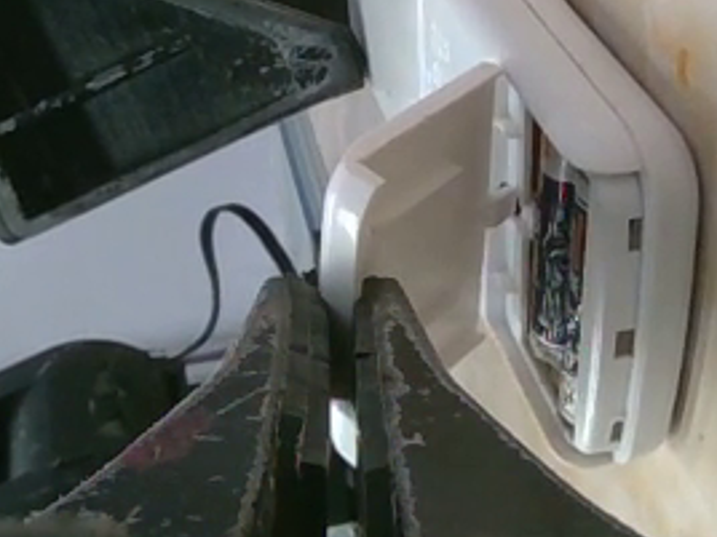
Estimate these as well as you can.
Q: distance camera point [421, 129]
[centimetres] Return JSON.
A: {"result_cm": 14.2}
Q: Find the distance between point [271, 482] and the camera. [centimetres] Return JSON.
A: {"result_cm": 8.5}
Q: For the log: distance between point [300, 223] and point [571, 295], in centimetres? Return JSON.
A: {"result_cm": 57.1}
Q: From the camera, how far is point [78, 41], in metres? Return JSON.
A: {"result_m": 0.246}
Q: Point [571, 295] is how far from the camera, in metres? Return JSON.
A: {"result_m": 0.150}
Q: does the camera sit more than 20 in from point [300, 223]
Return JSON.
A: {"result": true}
